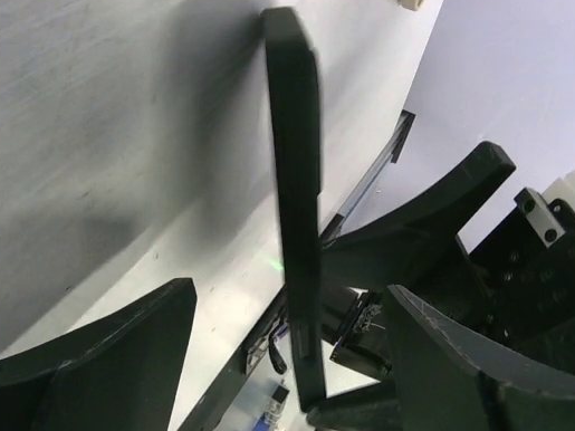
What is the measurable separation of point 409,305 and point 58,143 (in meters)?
0.10

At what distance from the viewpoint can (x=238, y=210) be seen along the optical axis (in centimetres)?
22.9

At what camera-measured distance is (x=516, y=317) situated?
0.18 m

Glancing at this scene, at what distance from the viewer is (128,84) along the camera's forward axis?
0.12m

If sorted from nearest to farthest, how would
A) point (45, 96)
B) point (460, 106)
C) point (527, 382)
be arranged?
point (527, 382) → point (45, 96) → point (460, 106)

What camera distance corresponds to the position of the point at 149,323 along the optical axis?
0.350 feet

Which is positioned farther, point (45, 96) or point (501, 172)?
point (501, 172)

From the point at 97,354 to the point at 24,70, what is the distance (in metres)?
0.06

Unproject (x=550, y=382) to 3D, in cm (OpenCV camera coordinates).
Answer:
(4.1, 2.6, 6.5)

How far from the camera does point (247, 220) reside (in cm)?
24.9

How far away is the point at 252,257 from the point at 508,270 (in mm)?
155

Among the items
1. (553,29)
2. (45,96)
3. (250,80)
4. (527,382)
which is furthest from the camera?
(553,29)

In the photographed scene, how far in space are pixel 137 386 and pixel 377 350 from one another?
346 mm

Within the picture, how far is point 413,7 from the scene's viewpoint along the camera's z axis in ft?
0.98

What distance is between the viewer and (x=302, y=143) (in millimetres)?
128

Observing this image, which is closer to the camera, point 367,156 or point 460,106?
point 367,156

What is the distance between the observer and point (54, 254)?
0.12 m

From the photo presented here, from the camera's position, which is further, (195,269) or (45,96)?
(195,269)

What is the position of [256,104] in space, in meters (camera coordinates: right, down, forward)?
(-0.013, -0.047, 0.190)

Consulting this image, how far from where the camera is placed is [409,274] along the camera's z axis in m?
0.24

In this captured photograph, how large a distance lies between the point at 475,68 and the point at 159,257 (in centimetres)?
48.2

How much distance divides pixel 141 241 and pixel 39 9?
88 mm

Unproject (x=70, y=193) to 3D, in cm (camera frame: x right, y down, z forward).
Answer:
(-5.8, -0.6, 11.9)
